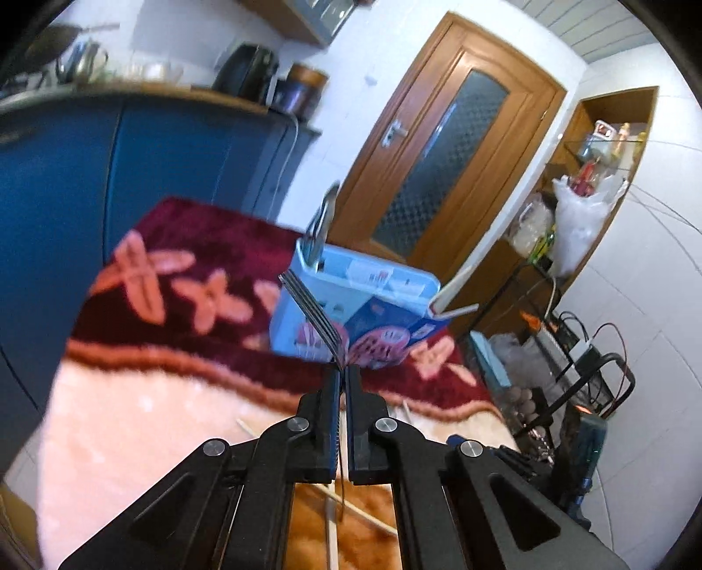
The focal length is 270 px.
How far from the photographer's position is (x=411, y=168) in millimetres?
1355

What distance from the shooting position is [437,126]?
120.4 cm

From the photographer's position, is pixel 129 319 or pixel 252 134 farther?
pixel 252 134

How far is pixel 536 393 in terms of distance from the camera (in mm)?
572

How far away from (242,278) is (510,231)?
4.441 ft

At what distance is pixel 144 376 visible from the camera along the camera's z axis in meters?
0.178

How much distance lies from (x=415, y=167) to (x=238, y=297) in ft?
4.512

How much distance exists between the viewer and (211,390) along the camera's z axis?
20.7cm

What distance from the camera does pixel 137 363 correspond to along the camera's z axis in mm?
182

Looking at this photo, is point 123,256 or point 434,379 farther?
point 434,379

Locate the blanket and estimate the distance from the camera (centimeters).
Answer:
[131, 416], 14.7 centimeters

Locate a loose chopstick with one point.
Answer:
(360, 513)

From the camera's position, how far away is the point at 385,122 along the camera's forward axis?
1.251 m

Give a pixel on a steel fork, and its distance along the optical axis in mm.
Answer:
[314,314], 121 mm

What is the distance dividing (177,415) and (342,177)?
1.525 meters

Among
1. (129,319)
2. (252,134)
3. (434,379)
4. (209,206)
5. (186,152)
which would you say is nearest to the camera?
(129,319)

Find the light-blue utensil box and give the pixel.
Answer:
[351, 280]

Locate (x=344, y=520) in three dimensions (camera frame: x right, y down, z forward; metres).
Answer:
(-0.001, 0.179, 0.166)

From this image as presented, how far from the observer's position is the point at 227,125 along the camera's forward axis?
0.656 metres

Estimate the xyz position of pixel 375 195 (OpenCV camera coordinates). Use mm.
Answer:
(177, -599, 1471)

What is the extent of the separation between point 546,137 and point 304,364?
1761 millimetres
